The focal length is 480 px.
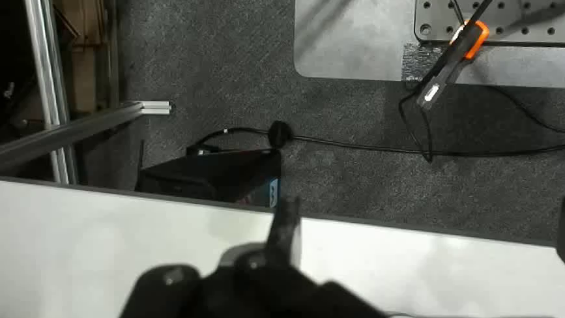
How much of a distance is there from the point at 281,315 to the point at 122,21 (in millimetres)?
1638

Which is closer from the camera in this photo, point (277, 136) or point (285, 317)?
point (285, 317)

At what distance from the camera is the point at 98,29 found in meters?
1.528

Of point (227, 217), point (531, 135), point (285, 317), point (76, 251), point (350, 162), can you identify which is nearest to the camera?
point (285, 317)

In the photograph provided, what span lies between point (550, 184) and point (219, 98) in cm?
100.3

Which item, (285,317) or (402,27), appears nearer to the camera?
(285,317)

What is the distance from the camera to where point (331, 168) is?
1.453 metres

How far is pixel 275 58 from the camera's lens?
1440 mm

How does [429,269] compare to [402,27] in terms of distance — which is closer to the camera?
[402,27]

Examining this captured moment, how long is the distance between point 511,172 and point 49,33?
1.285 metres

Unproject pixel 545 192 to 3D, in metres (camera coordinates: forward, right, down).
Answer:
(1.256, 0.729, 0.094)

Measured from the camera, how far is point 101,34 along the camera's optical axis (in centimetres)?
153.2

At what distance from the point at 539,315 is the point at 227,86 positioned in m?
1.133

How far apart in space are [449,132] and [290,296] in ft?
4.254

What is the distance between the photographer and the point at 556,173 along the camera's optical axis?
4.045 ft

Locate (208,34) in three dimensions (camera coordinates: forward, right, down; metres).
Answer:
(1.500, -0.225, -0.383)

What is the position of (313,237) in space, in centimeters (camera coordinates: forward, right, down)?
(65.0, 4.2, 10.7)

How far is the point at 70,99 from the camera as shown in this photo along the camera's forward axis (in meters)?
1.609

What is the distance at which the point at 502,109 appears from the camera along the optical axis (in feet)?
4.081

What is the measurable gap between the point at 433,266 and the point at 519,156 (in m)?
0.824

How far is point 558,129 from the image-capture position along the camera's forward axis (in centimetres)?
120.8

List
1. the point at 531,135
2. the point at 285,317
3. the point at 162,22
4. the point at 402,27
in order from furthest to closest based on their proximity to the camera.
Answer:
the point at 162,22
the point at 531,135
the point at 402,27
the point at 285,317

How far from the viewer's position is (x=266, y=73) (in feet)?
4.777
